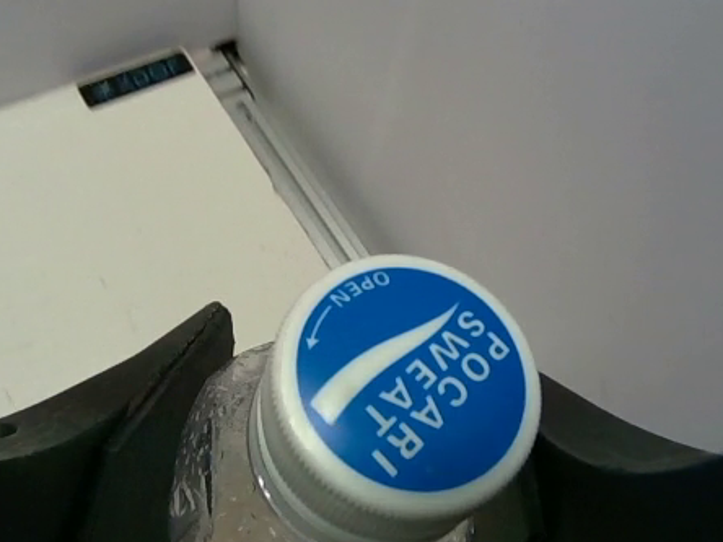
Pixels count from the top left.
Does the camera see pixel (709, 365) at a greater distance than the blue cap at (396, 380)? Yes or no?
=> Yes.
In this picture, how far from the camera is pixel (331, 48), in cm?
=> About 51.0 cm.
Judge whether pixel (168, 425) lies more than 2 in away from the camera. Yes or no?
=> Yes.
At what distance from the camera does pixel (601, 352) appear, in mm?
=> About 391 mm.
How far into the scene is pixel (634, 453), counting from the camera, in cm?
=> About 6.7 cm.
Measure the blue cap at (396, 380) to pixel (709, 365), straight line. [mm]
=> About 304 mm.
